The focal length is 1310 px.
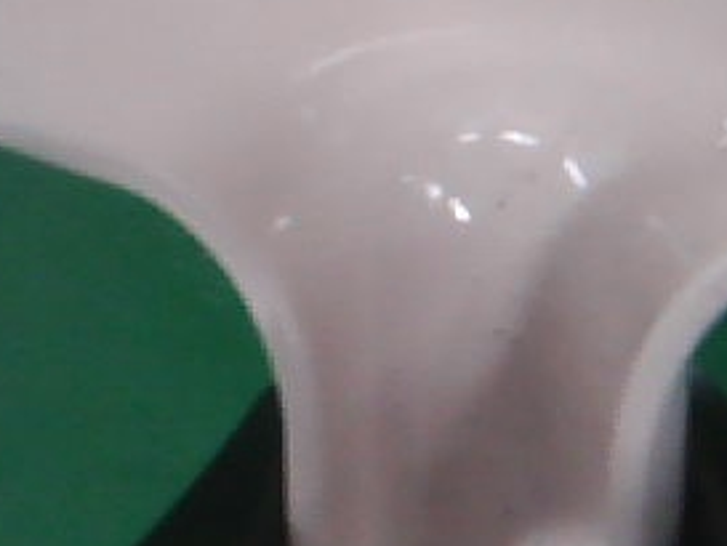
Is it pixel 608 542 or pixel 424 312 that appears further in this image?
pixel 424 312

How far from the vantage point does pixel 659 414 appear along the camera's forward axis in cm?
10.8

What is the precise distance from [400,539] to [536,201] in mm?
41

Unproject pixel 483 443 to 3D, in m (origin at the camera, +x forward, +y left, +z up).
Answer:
(0.125, -0.011, -0.016)

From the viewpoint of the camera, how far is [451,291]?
0.115 metres

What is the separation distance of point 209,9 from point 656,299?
0.053 meters

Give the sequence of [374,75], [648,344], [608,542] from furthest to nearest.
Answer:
[374,75] → [648,344] → [608,542]

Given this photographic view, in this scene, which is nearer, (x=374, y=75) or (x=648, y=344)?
(x=648, y=344)

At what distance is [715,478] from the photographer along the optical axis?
0.313 feet

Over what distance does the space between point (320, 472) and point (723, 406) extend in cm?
3.5

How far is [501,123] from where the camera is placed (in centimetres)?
13.0

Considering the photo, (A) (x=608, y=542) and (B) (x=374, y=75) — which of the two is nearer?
(A) (x=608, y=542)

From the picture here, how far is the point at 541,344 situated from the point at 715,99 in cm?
3.0

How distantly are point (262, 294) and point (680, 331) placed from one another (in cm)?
3.6

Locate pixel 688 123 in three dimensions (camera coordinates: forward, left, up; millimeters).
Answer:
(126, -32, 14)

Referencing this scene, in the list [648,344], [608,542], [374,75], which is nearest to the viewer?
[608,542]

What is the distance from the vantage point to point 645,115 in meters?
0.126

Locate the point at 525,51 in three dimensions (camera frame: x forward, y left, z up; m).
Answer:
(0.130, -0.016, 0.022)

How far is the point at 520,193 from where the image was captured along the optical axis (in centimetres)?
12.1

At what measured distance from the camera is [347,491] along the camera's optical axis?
129 mm

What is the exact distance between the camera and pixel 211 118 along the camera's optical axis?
0.128m

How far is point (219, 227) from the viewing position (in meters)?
0.118

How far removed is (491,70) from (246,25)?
0.025 metres
